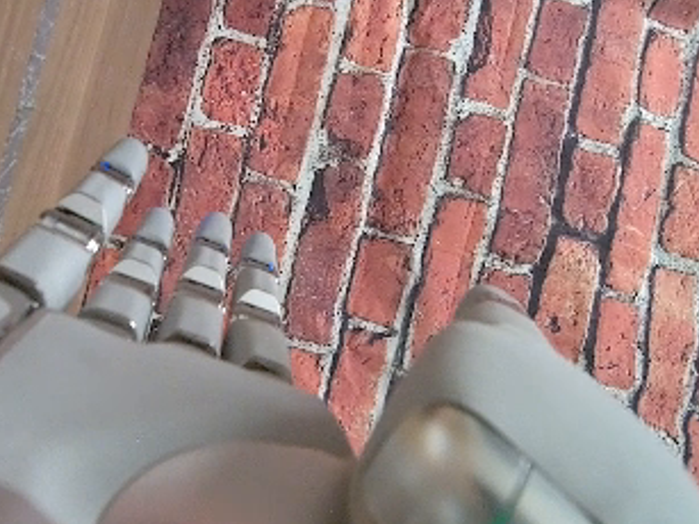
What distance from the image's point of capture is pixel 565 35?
2.016 feet

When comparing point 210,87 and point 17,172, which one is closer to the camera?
point 17,172

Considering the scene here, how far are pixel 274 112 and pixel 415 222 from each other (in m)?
0.191

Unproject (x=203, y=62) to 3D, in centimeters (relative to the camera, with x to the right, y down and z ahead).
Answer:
(-15.6, -19.6, 50.9)

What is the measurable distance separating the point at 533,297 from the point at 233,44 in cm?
42.0

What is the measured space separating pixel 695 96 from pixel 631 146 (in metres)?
0.099

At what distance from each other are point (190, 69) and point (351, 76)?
0.577 ft

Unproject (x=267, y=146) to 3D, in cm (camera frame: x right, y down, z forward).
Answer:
(-9.1, -11.5, 53.5)

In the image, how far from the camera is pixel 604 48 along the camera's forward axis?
0.628 m

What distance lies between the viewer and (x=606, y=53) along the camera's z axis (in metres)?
0.629

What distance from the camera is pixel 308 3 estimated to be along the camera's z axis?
0.538 m

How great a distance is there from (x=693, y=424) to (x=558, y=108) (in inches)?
14.59

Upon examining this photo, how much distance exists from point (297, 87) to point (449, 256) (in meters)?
0.240

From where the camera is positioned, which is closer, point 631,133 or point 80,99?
point 80,99

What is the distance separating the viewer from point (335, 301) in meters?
0.571

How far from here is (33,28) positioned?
8.64 inches

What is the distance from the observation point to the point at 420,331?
595mm

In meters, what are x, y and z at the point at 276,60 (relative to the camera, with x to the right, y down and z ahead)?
(-0.081, -0.202, 0.532)

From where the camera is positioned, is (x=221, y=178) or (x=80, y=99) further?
(x=221, y=178)

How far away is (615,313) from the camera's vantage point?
0.647 metres

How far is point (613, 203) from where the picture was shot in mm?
640
